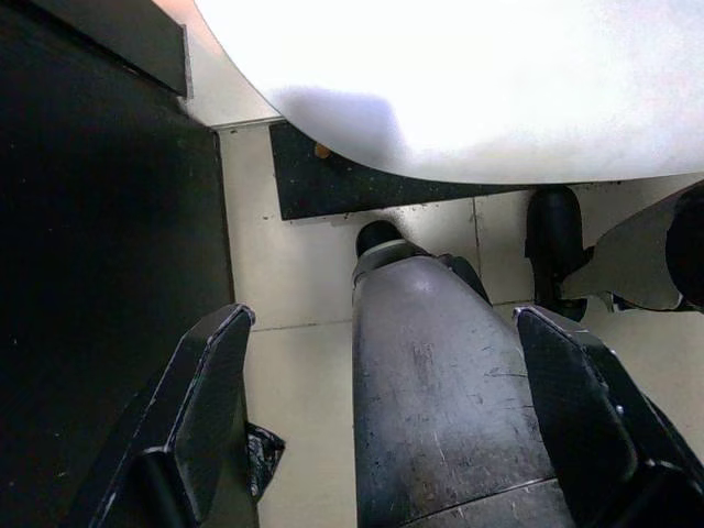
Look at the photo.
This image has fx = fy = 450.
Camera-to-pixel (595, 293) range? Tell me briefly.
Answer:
Close to 526 millimeters.
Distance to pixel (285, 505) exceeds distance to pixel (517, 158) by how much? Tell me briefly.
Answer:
Something like 461 millimeters.
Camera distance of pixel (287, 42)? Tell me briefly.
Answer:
Looks like 178 millimeters.
